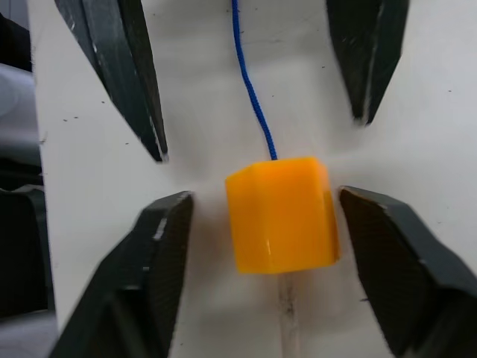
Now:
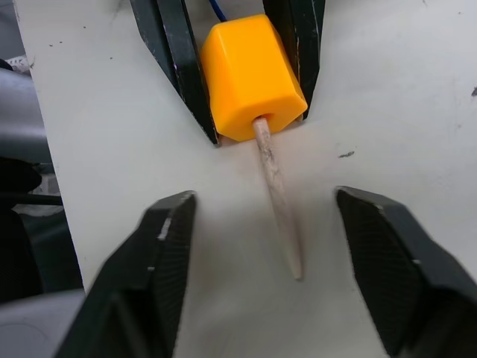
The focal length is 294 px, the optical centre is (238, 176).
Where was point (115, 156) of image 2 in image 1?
hidden
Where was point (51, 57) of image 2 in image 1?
[66, 133]
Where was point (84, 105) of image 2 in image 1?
[92, 197]
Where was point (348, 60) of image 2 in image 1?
[388, 184]
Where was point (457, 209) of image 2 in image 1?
out of view
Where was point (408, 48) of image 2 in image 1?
[460, 177]
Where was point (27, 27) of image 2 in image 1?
[46, 96]
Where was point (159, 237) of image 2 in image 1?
on the gripper
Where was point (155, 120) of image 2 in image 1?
hidden
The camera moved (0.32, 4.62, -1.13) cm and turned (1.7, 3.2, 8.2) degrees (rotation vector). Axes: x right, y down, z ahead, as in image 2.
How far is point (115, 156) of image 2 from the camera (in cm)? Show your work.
Same point in image 1: hidden, so can't triangulate
Estimated depth: about 10.8 cm
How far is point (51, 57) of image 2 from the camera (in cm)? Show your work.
Same point in image 1: (66, 133)
Lens distortion: small
Without the rotation = (66, 133) rotated by (-1.7, -3.2, -8.2) degrees = (40, 167)
Shift in y = 167 - 57 = 110 px
Pixels from centre = 167 - 176 = -9 px
Depth = (focal length * move down - pixels from centre * move ahead) / shift = (294 * 4.62 - (-9) * (-1.13)) / 110 = (1358.28 - 10.17) / 110 = 1348.11 / 110 = 12.3 cm
